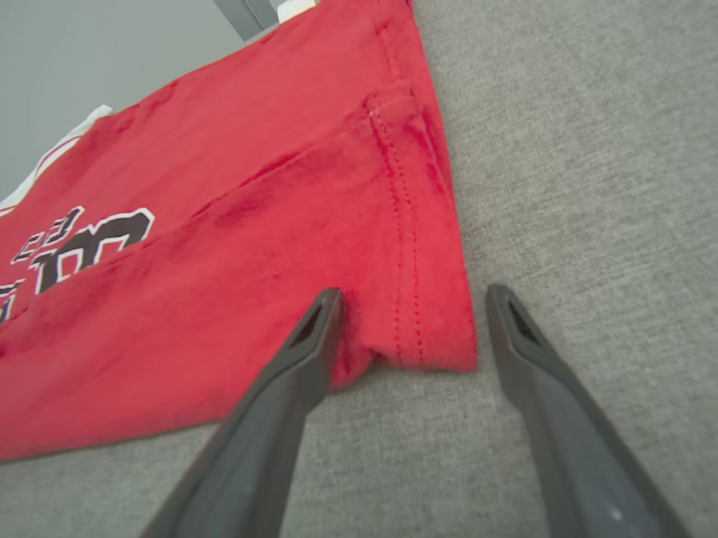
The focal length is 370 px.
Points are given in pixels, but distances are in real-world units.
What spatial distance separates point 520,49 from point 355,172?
3.12 inches

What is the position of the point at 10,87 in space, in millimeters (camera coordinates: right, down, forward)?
(-609, -318, 675)

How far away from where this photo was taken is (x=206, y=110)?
0.226m

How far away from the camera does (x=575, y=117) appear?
0.106 m

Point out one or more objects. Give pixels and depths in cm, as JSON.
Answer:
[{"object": "garment", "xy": [222, 223], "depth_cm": 14.7}]

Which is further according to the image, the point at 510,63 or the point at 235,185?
the point at 235,185

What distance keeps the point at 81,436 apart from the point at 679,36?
244 millimetres

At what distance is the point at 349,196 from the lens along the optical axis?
12.4cm

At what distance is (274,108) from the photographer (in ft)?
0.609

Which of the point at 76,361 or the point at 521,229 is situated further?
the point at 76,361

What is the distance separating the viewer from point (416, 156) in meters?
0.116

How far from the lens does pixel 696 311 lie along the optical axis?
0.071 m

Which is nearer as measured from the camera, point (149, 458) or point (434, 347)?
point (434, 347)

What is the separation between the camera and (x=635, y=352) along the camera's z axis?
0.241 ft

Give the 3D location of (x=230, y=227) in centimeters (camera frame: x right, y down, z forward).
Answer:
(-4.8, -1.6, 14.5)

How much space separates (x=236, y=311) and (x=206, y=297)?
15mm

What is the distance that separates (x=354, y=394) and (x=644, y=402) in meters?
0.068

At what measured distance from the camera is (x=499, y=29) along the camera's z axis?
14.2cm
